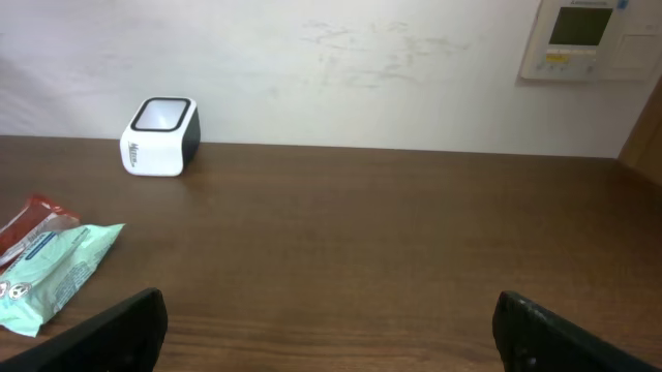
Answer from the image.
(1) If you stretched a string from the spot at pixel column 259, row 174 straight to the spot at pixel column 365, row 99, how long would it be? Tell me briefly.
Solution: ~229 mm
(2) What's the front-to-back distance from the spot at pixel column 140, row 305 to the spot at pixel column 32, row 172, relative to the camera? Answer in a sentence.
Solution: It's 422 mm deeper.
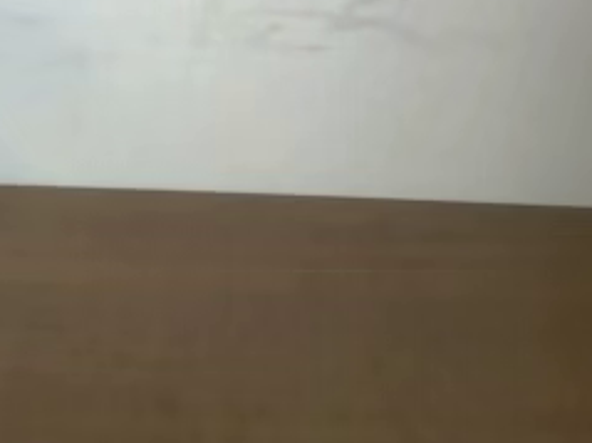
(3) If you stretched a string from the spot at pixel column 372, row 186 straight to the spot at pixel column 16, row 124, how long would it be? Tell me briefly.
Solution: ~279 mm
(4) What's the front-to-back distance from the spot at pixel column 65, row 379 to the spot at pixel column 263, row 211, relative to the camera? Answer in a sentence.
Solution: It's 213 mm deeper.
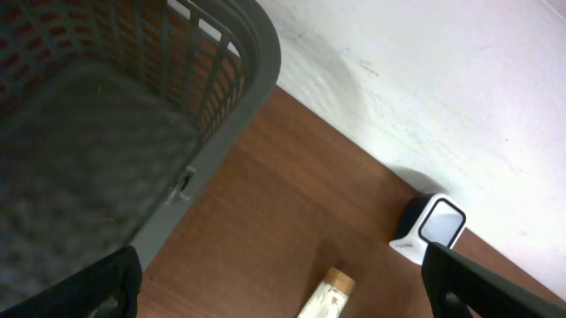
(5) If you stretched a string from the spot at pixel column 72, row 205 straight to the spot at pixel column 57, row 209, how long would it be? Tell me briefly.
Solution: ~18 mm
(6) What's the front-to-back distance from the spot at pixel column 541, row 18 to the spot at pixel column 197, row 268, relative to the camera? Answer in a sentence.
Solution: It's 164 mm deeper.
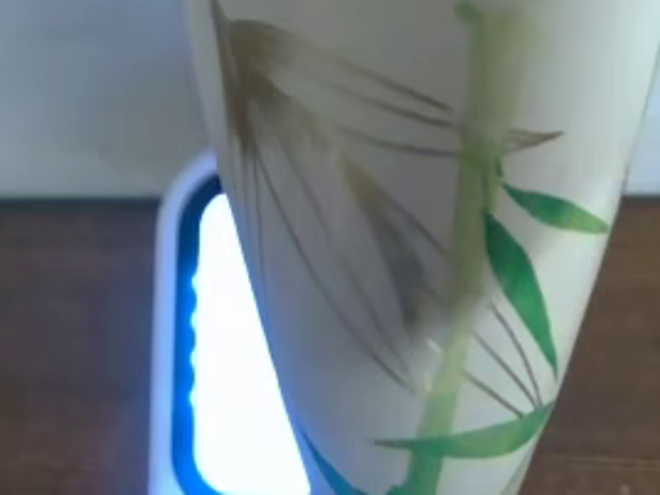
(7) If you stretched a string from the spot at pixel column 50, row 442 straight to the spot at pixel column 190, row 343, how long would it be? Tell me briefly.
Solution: ~119 mm
